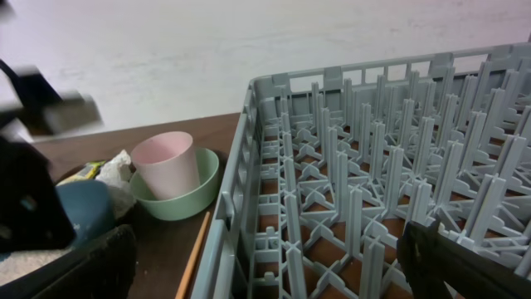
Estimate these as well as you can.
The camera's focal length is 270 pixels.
the green bowl seen at <176, 208> horizontal side vs hand - Left
the pink cup seen at <176, 171> lateral side - Left
